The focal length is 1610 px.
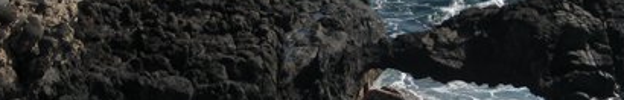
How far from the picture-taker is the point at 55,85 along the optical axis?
19917 millimetres

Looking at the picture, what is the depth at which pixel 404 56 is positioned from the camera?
26.8 meters

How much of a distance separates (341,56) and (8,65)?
21.9 ft

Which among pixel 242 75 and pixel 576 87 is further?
pixel 576 87

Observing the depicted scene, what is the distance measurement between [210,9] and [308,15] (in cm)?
203

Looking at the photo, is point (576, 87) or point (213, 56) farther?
point (576, 87)

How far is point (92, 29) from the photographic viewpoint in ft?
69.5

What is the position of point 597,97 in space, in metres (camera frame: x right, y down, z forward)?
(4.80, 0.81, 26.85)

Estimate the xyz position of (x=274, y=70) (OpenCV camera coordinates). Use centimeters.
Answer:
(-52, 29, 2244)

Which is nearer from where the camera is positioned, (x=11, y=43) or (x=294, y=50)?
(x=11, y=43)

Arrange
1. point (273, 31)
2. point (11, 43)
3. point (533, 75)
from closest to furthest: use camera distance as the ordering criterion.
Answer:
1. point (11, 43)
2. point (273, 31)
3. point (533, 75)

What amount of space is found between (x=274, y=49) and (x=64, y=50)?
3.37 m

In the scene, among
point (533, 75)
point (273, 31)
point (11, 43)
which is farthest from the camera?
point (533, 75)

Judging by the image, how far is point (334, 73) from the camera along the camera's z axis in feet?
81.5

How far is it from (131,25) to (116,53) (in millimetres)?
862

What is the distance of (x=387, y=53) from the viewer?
2661 centimetres

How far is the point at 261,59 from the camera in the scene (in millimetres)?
21983

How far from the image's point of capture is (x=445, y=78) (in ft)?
89.4

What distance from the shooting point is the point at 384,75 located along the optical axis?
35.7 metres

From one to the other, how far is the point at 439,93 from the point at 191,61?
13709 millimetres

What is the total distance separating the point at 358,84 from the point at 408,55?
3.32 feet

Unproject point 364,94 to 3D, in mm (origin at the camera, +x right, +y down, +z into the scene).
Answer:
(1084, 928, 33211)

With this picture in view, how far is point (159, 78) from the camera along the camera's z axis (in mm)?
20804
